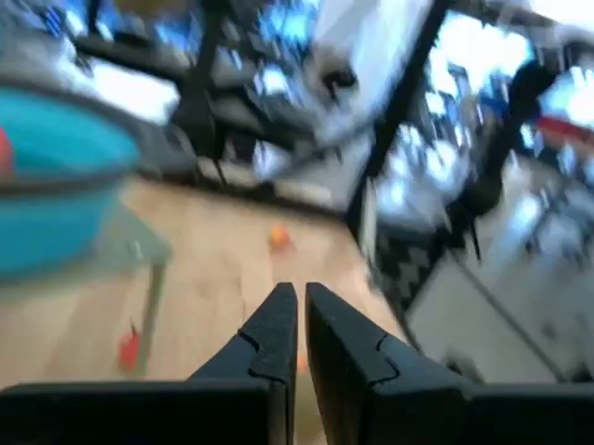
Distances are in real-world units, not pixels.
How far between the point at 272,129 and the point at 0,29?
451.4 centimetres

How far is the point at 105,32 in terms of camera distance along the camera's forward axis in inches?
44.68

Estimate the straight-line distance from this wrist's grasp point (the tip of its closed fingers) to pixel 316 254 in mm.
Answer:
591

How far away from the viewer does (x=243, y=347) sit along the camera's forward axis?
0.068m

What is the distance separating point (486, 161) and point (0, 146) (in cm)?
82.7

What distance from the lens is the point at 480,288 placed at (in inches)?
110.66

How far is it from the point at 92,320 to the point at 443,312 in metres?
2.254

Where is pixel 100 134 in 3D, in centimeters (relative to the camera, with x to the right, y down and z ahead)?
(-14.9, -6.7, 29.1)

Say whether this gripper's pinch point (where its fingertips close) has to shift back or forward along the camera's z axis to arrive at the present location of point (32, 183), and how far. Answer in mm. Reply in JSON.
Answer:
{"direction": "forward", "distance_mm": 49}

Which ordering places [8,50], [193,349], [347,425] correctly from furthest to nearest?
[8,50], [193,349], [347,425]

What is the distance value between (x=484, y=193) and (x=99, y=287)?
0.746 meters

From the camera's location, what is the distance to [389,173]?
80.6cm

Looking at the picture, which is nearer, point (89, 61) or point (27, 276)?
point (27, 276)

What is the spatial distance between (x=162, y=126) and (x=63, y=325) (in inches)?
9.49

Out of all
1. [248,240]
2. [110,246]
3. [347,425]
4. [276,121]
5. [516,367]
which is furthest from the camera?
[516,367]

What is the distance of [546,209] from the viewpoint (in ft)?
11.804

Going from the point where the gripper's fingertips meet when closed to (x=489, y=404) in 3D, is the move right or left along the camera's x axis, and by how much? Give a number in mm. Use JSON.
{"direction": "right", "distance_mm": 17}

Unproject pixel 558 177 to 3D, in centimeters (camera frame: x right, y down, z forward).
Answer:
(214.0, -37.0, 348.3)

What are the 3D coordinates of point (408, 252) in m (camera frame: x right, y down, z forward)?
(0.239, 0.066, 0.891)

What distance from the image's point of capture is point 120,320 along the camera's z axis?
41.4 cm

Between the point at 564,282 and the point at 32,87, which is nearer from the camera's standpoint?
the point at 32,87

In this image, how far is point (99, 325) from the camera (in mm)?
397

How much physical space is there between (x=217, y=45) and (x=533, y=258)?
3.800 m

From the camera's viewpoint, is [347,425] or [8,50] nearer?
[347,425]

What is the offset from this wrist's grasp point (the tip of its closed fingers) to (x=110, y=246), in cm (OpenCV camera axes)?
(-13.2, -0.3, 16.2)

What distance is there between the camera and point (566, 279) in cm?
348.7

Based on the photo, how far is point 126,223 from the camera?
0.305m
